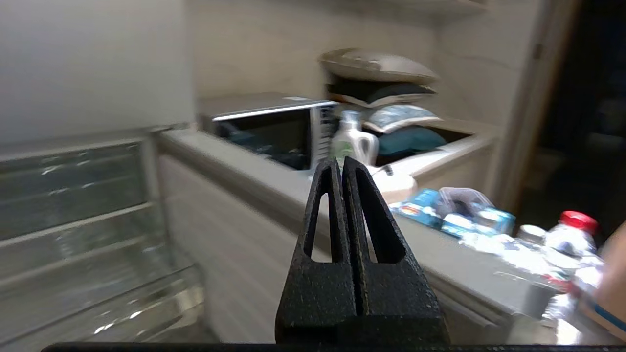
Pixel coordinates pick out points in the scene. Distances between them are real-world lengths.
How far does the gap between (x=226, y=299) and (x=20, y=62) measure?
43.0 centimetres

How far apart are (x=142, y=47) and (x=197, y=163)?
0.712 ft

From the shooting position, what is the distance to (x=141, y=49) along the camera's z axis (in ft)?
1.653

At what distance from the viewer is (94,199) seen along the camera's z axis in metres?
0.608

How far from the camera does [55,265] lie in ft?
1.954

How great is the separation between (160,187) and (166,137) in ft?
0.481

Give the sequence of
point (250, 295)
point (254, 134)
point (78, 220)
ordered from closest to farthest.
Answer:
point (250, 295)
point (78, 220)
point (254, 134)

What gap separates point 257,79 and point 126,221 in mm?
832

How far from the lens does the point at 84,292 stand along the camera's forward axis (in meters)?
0.628

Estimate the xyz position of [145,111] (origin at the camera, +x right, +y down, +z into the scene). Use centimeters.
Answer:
(-28.9, -10.9, 53.7)

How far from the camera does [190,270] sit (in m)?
0.587

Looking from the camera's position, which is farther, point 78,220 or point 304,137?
point 304,137

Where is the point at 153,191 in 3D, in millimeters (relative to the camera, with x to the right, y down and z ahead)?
(-347, 36, 676)

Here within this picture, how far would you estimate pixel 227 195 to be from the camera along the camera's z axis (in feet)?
1.336

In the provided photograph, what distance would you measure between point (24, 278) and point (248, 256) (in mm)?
482

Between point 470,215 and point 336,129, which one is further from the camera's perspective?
point 336,129

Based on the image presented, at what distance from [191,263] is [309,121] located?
25.25 inches

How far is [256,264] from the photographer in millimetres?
386

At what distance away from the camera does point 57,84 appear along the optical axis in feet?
1.462

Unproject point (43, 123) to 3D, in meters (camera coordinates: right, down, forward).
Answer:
(-0.389, -0.074, 0.449)

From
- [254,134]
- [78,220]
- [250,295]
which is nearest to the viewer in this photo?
[250,295]

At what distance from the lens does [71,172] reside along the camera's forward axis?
56.9cm
